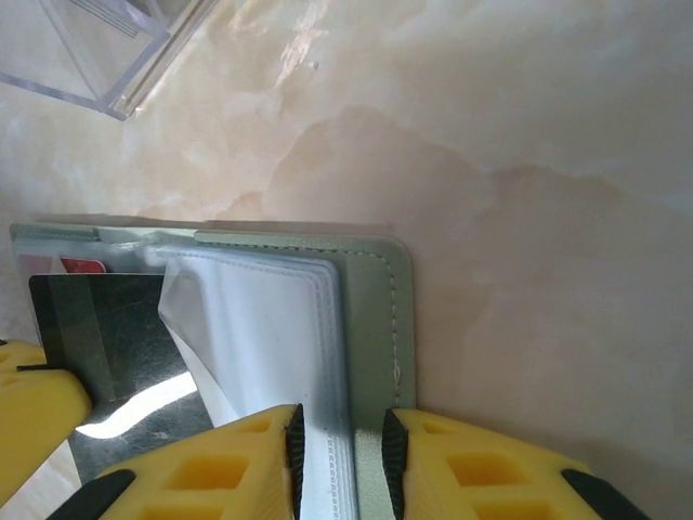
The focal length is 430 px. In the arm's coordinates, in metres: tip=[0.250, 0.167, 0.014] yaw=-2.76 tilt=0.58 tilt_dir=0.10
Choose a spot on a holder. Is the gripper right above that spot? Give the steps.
Holder: at (374, 294)
Where the gripper would land: (356, 418)
Error right in the picture ≈ 0.002 m
Error up in the picture ≈ 0.030 m
Picture right, in the arm's axes = (cos(yaw), sin(yaw)) = (cos(-2.76), sin(-2.76)) = (-0.928, -0.372)
Picture up, in the arm's axes = (-sin(yaw), cos(yaw)) = (0.372, -0.928)
Move = error right × picture right + error up × picture up = 0.002 × (-0.928, -0.372) + 0.030 × (0.372, -0.928) = (0.009, -0.029) m
Target = tip + move = (0.250, 0.167) + (0.009, -0.029) = (0.259, 0.138) m
Length of the move = √(0.009² + (-0.029)²) = 0.030 m
Lined up (within 0.02 m)? 0.030 ≥ 0.02, so no
